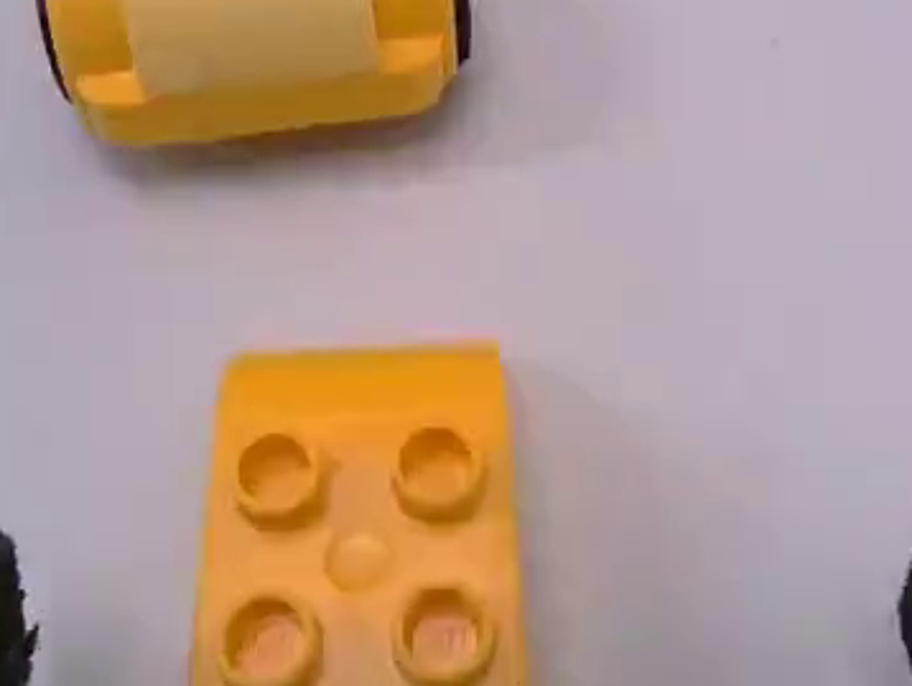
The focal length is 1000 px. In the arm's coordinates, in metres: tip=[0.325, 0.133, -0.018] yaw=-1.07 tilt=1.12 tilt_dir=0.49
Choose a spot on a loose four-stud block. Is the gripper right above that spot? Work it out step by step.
Loose four-stud block: at (360, 613)
Going straight down, the gripper lands at: (468, 579)
Offset right in the picture ≈ -0.010 m
Offset up in the picture ≈ -0.004 m
Picture right, in the arm's axes = (cos(yaw), sin(yaw)) = (cos(-1.07), sin(-1.07)) = (0.480, -0.877)
Picture up, in the arm's axes = (-sin(yaw), cos(yaw)) = (0.877, 0.480)
Move = offset right × picture right + offset up × picture up = -0.010 × (0.480, -0.877) + (-0.004) × (0.877, 0.480) = (-0.008, 0.007) m
Goal = tip + move = (0.325, 0.133) + (-0.008, 0.007) = (0.317, 0.140) m
Length of the move = √((-0.008)² + 0.007²) = 0.011 m
Lined up (within 0.02 m)? 0.011 < 0.02, so yes
